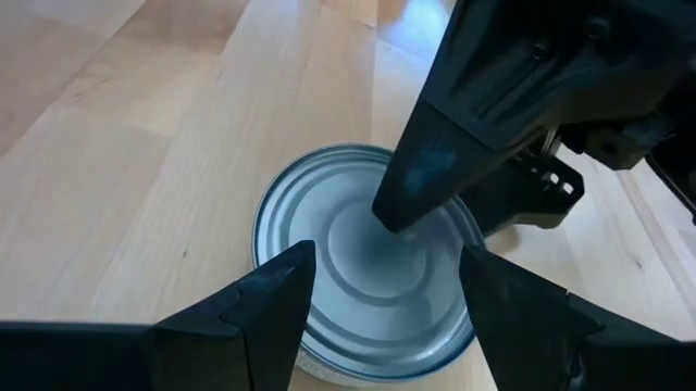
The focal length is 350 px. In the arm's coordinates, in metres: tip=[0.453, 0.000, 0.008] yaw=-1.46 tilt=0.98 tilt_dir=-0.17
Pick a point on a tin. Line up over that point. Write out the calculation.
Tin: at (364, 261)
Going straight down, the gripper lands at: (377, 266)
Offset right in the image ≈ -0.003 m
Offset up in the image ≈ 0.001 m
Image right, in the arm's axes = (cos(yaw), sin(yaw)) = (cos(-1.46), sin(-1.46)) = (0.111, -0.994)
Image up, in the arm's axes = (-sin(yaw), cos(yaw)) = (0.994, 0.111)
Move = offset right × image right + offset up × image up = -0.003 × (0.111, -0.994) + 0.001 × (0.994, 0.111) = (0.001, 0.003) m
Target = tip + move = (0.453, 0.000) + (0.001, 0.003) = (0.454, 0.003) m
Length of the move = √(0.001² + 0.003²) = 0.003 m
Lined up already (within 0.02 m)? 0.003 < 0.02, so yes
